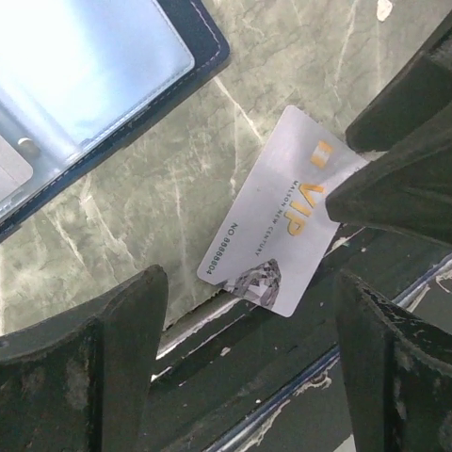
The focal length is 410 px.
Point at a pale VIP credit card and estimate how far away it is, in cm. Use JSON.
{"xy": [270, 244], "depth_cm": 18.7}
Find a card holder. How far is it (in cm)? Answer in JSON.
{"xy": [71, 105], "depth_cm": 13.0}
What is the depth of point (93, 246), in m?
0.15
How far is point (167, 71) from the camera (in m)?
0.14
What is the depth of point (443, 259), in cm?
23.6
